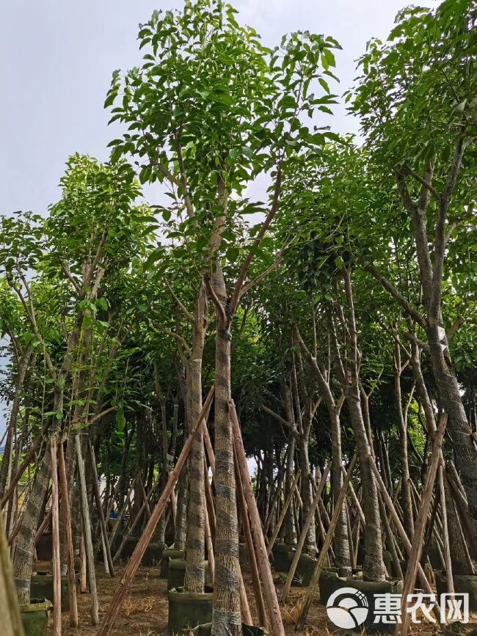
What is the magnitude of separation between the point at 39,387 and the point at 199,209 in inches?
236

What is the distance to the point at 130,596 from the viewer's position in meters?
6.82

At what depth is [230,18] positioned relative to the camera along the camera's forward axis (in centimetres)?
407

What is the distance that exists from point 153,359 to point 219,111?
215 inches

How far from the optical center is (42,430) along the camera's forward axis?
5332 millimetres

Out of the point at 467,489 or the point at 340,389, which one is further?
the point at 340,389

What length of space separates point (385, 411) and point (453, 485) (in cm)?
696

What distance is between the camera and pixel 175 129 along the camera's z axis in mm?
3877

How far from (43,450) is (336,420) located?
18.9ft

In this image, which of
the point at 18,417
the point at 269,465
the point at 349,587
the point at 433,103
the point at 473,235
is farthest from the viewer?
the point at 269,465

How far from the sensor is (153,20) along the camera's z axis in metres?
3.84

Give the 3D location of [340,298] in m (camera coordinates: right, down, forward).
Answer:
(1.60, -0.30, 7.37)

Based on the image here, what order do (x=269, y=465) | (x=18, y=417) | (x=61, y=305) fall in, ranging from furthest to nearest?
(x=269, y=465)
(x=18, y=417)
(x=61, y=305)

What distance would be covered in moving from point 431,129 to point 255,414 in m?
9.13

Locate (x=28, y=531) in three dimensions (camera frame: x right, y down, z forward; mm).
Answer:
(-2155, 2189, 4848)

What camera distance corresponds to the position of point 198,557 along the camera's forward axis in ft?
15.4

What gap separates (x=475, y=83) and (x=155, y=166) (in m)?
2.58

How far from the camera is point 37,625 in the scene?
4203 mm

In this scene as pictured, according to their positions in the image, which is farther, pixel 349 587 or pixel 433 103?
pixel 349 587

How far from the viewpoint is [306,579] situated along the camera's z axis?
7789mm

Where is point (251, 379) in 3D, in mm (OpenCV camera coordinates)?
(274, 1314, 10086)

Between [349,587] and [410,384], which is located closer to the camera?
[349,587]

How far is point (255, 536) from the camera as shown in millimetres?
3455
